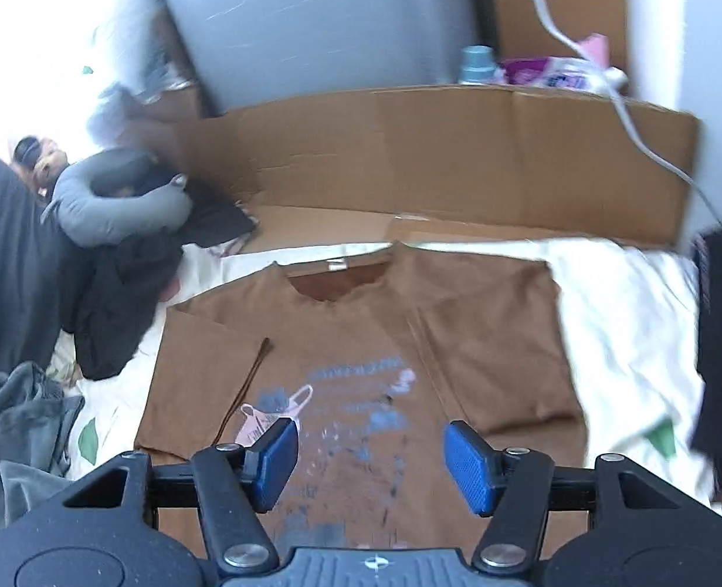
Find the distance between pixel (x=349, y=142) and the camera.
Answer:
0.676 metres
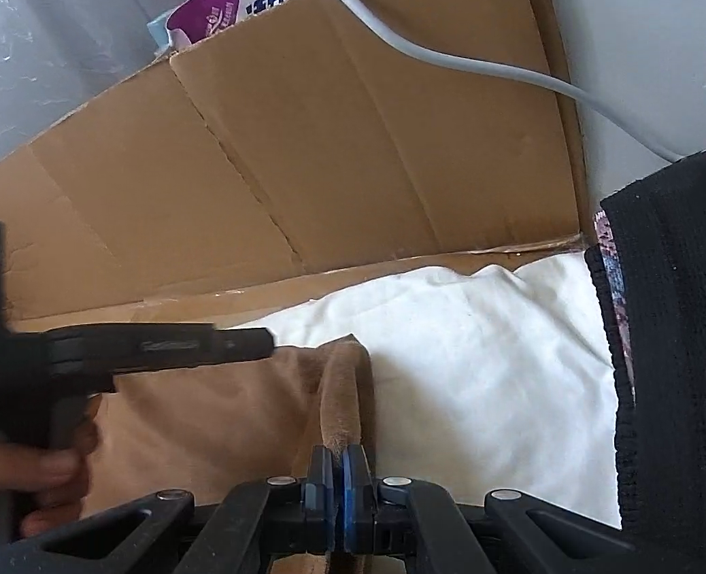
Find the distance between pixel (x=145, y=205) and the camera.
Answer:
0.424 metres
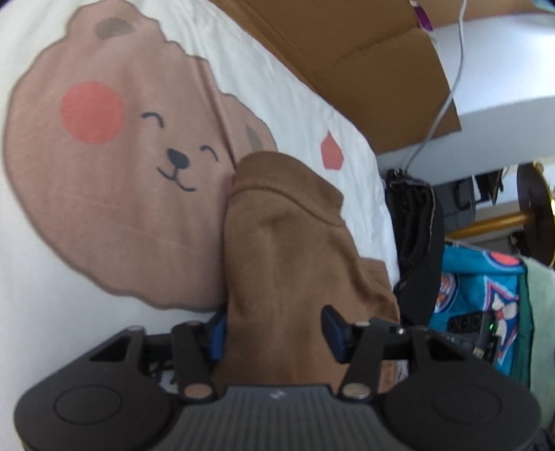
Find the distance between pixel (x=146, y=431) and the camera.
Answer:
0.040 metres
